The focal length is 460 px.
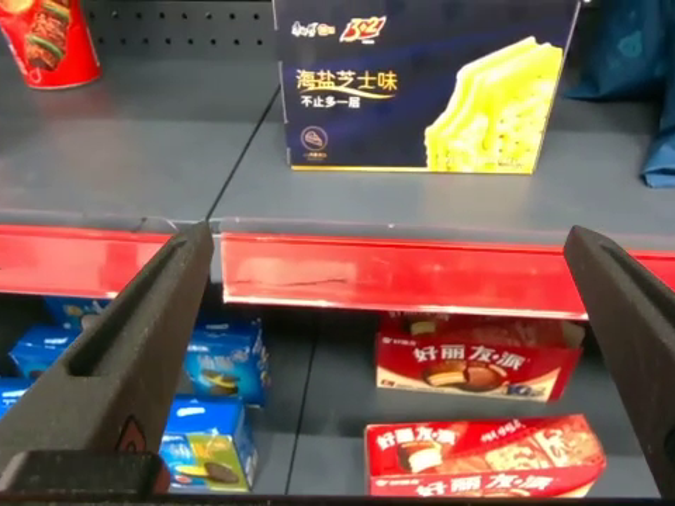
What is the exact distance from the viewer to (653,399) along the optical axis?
0.278 ft

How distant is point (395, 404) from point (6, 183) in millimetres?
566

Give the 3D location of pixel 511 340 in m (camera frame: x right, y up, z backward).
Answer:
(0.248, -0.125, -0.639)

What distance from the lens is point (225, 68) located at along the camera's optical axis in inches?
20.68

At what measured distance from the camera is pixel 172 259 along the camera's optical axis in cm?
10.8

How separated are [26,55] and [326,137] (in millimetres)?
325

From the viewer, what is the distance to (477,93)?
0.323 metres

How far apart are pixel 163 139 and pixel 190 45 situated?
23.2 cm

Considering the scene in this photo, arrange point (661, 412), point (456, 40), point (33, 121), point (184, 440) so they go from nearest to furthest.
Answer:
point (661, 412) < point (456, 40) < point (33, 121) < point (184, 440)

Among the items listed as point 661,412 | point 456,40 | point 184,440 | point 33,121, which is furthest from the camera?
point 184,440

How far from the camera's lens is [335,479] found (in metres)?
0.633

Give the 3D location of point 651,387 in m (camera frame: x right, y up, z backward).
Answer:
(0.061, -0.026, -0.085)

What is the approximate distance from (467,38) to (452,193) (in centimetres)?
10.3

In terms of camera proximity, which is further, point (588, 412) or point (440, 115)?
point (588, 412)

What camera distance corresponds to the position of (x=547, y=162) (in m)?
0.352

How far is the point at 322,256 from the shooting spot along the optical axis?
29.2 centimetres

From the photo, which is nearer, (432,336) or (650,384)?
(650,384)

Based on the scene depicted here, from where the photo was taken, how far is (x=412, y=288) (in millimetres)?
294

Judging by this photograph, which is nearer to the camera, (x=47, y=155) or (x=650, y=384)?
(x=650, y=384)

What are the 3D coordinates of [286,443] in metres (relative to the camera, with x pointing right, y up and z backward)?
(-0.073, -0.278, -0.672)

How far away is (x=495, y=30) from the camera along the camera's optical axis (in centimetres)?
29.5

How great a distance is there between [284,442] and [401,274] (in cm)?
47.9

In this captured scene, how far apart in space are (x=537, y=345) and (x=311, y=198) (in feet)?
1.530
